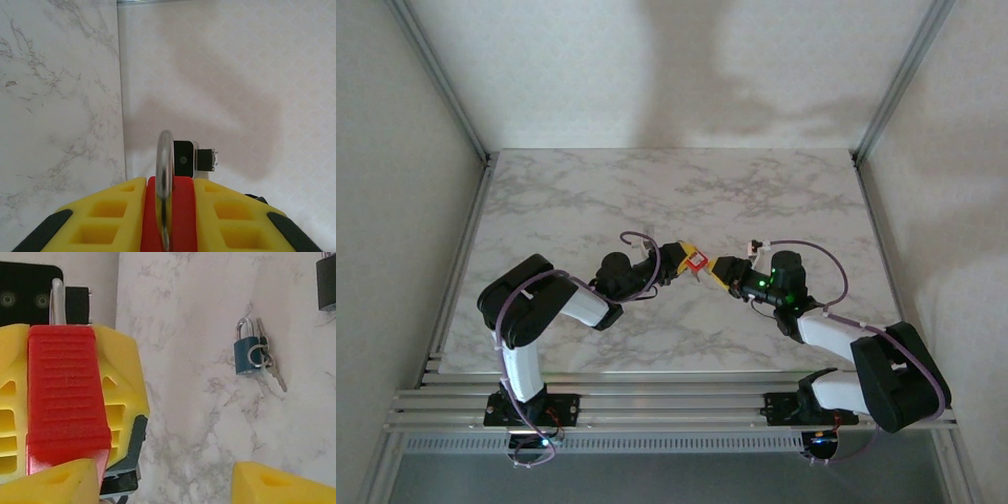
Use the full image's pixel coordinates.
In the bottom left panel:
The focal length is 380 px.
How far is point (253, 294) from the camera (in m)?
0.289
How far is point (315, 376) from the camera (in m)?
0.222
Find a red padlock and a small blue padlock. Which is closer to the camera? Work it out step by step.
Red padlock: at (59, 389), depth ~ 10.2 cm
Small blue padlock: at (249, 351), depth ~ 27.1 cm
Depths: 10.2 < 27.1
Closer to the camera: red padlock
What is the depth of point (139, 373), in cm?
14.3
